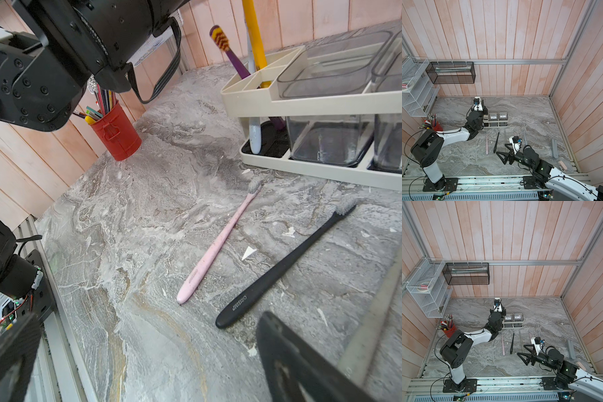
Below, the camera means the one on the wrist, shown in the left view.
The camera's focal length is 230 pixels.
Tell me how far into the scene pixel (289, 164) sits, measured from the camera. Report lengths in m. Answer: 0.332 m.
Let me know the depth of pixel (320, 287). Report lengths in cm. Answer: 23.8 cm.
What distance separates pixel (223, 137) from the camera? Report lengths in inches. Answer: 18.0 in.
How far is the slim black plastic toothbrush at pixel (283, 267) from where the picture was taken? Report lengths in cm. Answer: 25.4 cm.
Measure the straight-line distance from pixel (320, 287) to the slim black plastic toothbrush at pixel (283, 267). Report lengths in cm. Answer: 3.2 cm.
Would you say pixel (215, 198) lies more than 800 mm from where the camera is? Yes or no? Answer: No.
